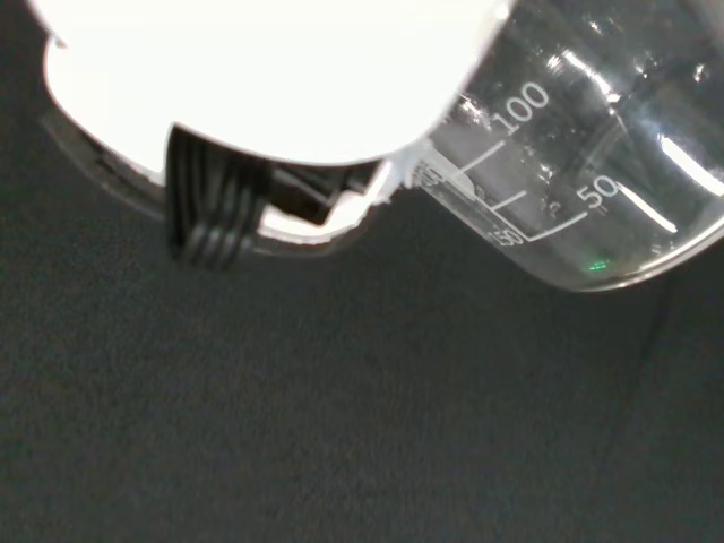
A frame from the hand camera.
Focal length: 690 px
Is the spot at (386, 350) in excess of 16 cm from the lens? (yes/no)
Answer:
Yes
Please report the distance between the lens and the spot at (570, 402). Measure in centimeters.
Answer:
33.4 cm
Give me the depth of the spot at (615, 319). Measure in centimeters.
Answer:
33.6 cm
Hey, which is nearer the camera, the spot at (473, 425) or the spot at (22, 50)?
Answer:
The spot at (22, 50)
